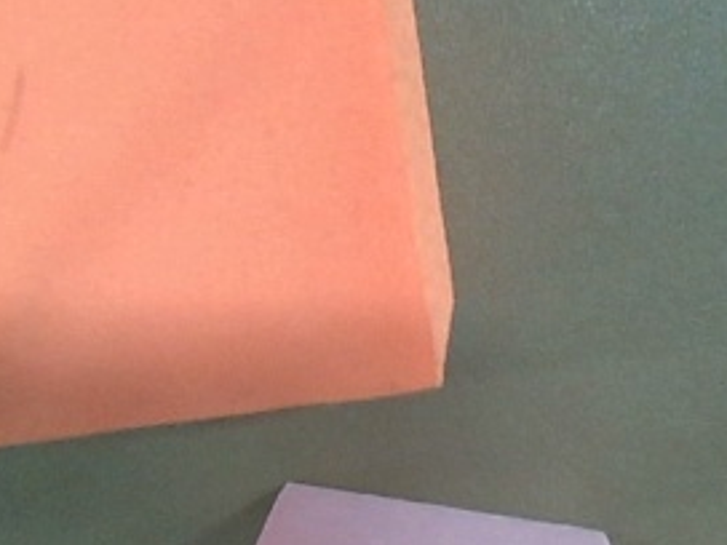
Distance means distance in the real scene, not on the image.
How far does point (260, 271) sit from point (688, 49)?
0.090 metres

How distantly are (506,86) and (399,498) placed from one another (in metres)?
0.076

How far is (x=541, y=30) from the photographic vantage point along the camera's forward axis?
175 mm

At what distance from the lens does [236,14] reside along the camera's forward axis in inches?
4.76

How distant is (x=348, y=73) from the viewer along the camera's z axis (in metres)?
0.121

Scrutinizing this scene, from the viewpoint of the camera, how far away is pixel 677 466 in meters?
0.183

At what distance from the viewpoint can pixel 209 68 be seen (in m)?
0.122

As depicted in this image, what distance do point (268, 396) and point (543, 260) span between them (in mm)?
69

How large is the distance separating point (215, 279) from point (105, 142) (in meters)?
0.020

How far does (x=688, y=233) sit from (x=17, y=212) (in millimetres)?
109

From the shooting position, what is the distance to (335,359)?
12.8 cm

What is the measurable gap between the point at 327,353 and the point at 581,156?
7.1cm

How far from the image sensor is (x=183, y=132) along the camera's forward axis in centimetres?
12.3

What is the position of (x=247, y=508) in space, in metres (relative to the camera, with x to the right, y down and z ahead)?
(-0.021, 0.044, 0.193)

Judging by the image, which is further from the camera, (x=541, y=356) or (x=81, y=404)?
(x=541, y=356)

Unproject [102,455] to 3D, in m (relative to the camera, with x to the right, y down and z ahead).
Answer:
(-0.047, 0.033, 0.194)

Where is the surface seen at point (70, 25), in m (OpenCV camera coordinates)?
(-0.032, -0.028, 0.122)

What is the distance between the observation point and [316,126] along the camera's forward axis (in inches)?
4.82

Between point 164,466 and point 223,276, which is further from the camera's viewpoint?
point 164,466

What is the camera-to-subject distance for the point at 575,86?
0.576ft

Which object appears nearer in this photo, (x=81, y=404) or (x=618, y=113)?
(x=81, y=404)
